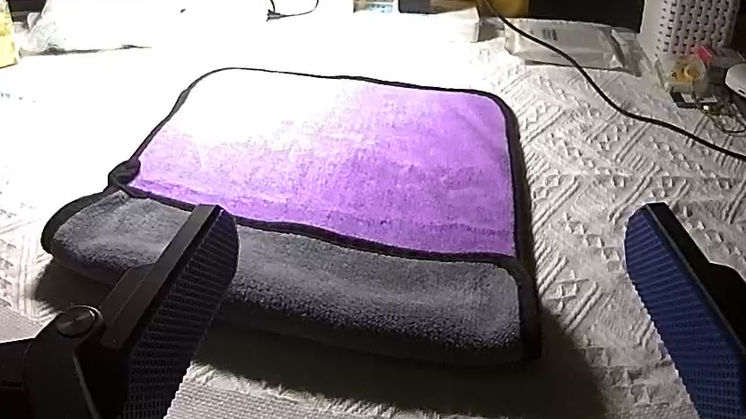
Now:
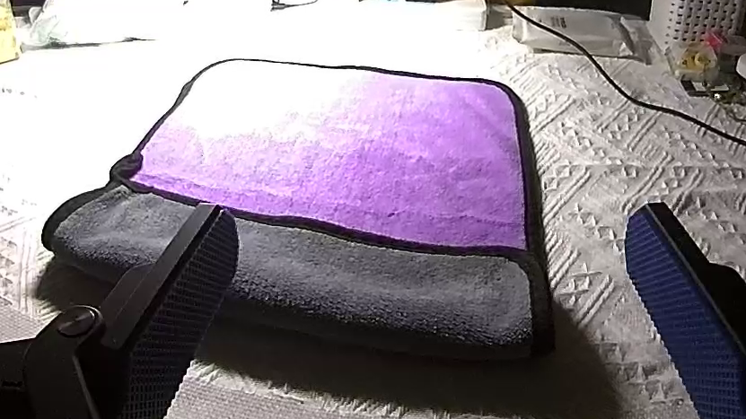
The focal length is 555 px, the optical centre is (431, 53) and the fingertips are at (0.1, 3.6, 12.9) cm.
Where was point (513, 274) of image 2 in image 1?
[502, 280]
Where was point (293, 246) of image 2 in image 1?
[287, 251]
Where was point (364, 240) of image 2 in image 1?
[357, 246]
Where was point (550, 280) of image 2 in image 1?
[538, 286]
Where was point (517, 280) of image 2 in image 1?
[506, 286]
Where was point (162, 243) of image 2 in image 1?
[160, 247]
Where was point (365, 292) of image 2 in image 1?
[358, 296]
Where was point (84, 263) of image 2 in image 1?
[83, 266]
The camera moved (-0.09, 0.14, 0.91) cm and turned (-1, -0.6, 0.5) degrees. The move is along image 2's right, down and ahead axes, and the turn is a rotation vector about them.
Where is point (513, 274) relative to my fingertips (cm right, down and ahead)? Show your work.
Same point in image 1: (502, 280)
Lens distortion: too large to triangulate
Depth ≈ 28.6 cm
Right of the camera ≈ 4.6 cm
Down from the camera ≈ 12.2 cm
From the fingertips = (right, down, depth) − fingertips = (4.6, 12.2, 28.6) − (0.1, 3.6, 12.9) = (4.5, 8.6, 15.7) cm
Between the fingers? no
